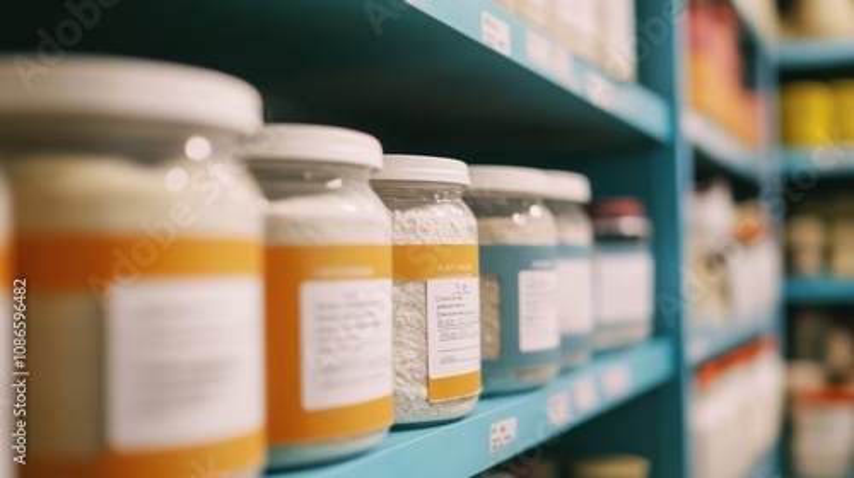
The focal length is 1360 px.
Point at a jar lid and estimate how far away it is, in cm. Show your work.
Location: (318, 145)
Edges: (257, 140), (381, 149)
Apparent size = √((381 − 257)² + (149 − 140)²) = 124 px
Physical size ≈ 6.6 cm
Depth = focal length × physical size ÷ apparent size = 1360 × 6.6 ÷ 124 = 72.4 cm
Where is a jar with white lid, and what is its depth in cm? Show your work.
Location: (325, 294)
Edges: (318, 127), (328, 458)
Apparent size = √((328 − 318)² + (458 − 127)²) = 331 px
Physical size ≈ 17.4 cm
Depth = focal length × physical size ÷ apparent size = 1360 × 17.4 ÷ 331 = 71.5 cm
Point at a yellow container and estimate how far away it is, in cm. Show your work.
Location: (808, 113)
Edges: (805, 82), (810, 144)
Apparent size = √((810 − 805)² + (144 − 82)²) = 62 px
Physical size ≈ 11.3 cm
Depth = focal length × physical size ÷ apparent size = 1360 × 11.3 ÷ 62 = 247.9 cm
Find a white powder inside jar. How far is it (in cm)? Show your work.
Location: (417, 313)
Edges: (415, 422), (429, 205)
Apparent size = √((429 − 415)² + (422 − 205)²) = 217 px
Physical size ≈ 13.5 cm
Depth = focal length × physical size ÷ apparent size = 1360 × 13.5 ÷ 217 = 84.6 cm
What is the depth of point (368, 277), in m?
0.732
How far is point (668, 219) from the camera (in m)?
1.505
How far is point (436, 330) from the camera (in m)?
0.849
